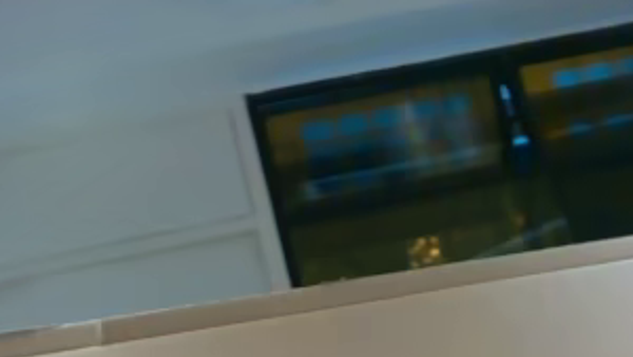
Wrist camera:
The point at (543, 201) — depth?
roughly 9.4 feet

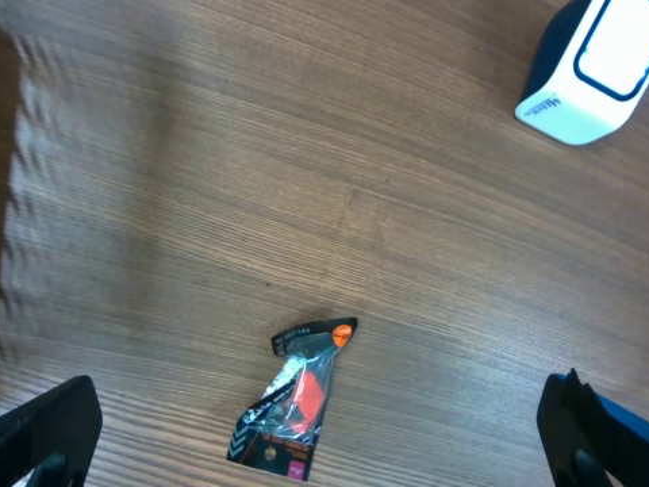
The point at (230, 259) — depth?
roughly 1.2 feet

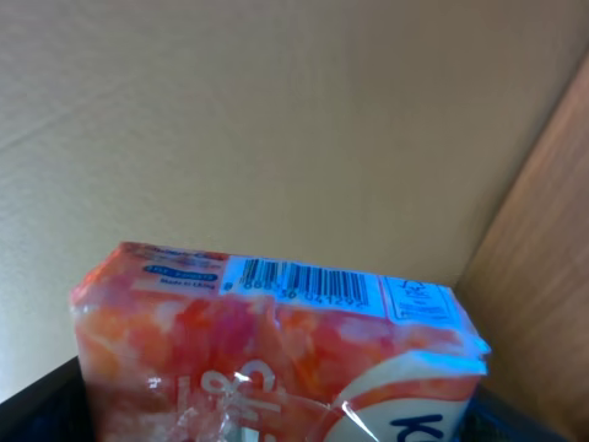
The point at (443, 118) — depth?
roughly 1.0 feet

